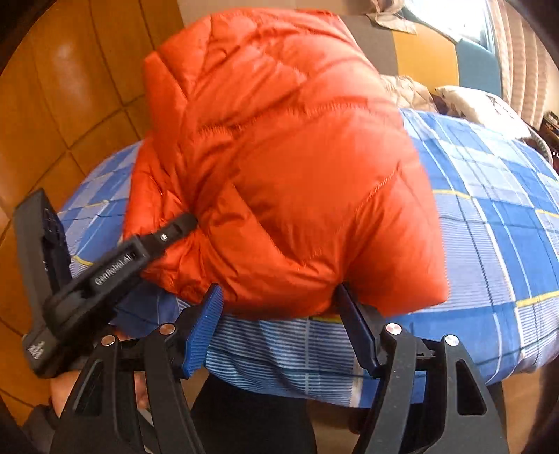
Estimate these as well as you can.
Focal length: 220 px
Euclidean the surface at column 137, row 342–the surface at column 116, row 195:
48.7cm.
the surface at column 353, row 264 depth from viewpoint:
10.7cm.
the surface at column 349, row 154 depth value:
9.9cm.
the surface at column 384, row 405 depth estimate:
4.0cm.
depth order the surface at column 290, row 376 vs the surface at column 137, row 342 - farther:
The surface at column 290, row 376.
